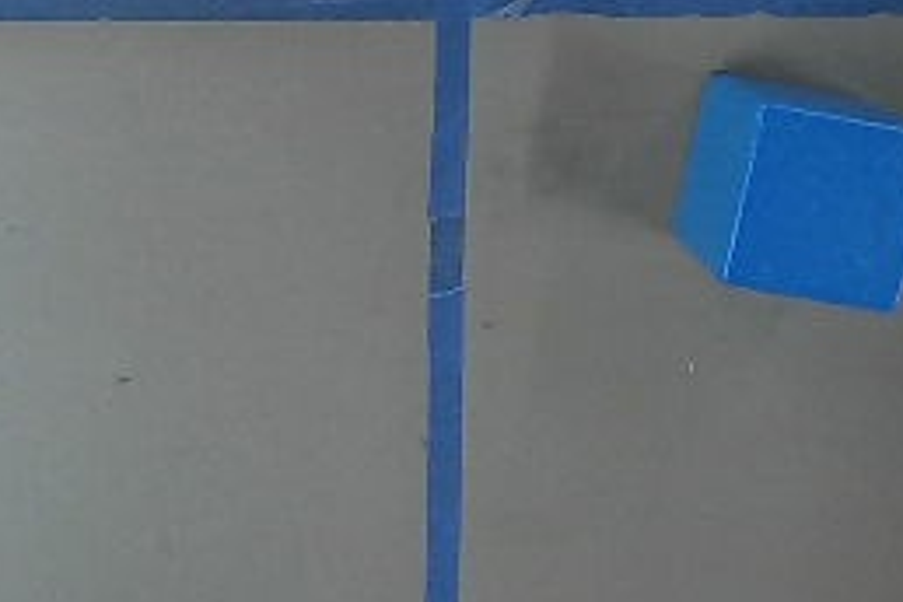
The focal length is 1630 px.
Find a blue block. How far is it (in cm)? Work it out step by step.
Position in the image: (810, 183)
Edges: (782, 292), (829, 94)
Span in pixels = sqrt((829 - 782)**2 + (292 - 94)**2) = 204 px
Physical span ~ 5.3 cm
Depth = focal length * physical span / span in pixels = 1630 * 5.3 / 204 = 42.3 cm
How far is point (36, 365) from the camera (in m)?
0.47
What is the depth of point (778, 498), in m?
0.48
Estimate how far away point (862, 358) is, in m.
0.48
